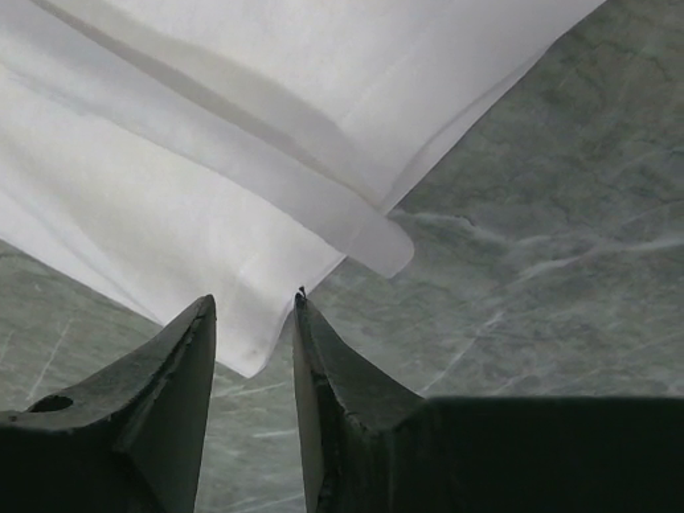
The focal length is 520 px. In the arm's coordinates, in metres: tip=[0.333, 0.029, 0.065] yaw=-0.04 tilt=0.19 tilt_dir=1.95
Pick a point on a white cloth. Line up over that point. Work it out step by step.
White cloth: pixel (183, 115)
Going straight down, the gripper lands at: (269, 200)
Gap right in the image ≈ -0.027 m
Gap up in the image ≈ 0.033 m
Image right, in the arm's axes = (cos(yaw), sin(yaw)) = (cos(-0.04), sin(-0.04)) = (0.999, -0.040)
Image up, in the arm's axes = (-sin(yaw), cos(yaw)) = (0.040, 0.999)
Move = gap right × image right + gap up × image up = -0.027 × (0.999, -0.040) + 0.033 × (0.040, 0.999) = (-0.026, 0.034) m
Goal = tip + move = (0.333, 0.029) + (-0.026, 0.034) = (0.307, 0.063) m
Distance to move = √((-0.026)² + 0.034²) = 0.043 m
Lined up before moving (within 0.02 m)? 0.043 ≥ 0.02, so no
